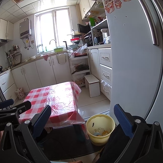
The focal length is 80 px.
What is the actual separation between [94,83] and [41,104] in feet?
2.724

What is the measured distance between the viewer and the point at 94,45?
1443mm

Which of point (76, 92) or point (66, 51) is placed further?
point (66, 51)

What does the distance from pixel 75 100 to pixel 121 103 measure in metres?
0.346

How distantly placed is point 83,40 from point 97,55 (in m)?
1.065

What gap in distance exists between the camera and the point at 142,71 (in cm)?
27.8

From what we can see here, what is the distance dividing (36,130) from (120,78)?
0.518m

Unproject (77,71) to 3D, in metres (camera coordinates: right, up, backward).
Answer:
(-0.083, 0.181, -1.464)

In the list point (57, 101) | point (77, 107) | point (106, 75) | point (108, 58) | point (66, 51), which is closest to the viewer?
point (77, 107)

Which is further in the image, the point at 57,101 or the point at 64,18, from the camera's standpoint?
the point at 64,18

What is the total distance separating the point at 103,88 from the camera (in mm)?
1071

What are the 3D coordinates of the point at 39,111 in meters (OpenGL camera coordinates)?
(-0.287, -0.201, -0.437)

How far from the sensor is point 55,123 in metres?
0.373

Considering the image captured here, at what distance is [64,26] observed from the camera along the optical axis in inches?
69.75

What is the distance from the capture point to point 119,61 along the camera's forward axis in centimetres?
44.1

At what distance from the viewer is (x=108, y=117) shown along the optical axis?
52.9cm

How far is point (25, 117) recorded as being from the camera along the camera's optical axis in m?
0.367
